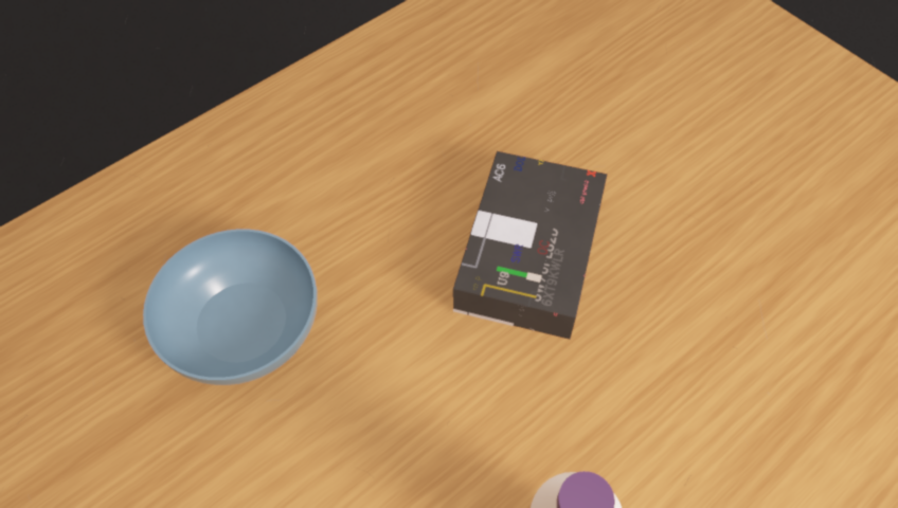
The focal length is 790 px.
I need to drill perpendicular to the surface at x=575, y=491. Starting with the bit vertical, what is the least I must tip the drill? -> 0 deg
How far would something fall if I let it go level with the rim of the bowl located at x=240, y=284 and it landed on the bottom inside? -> 0.036 m
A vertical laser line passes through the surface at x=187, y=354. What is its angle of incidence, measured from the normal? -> 33 deg
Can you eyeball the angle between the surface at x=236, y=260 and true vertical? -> 51 deg
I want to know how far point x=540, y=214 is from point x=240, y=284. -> 0.252 m
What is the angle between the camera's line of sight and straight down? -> 32 deg
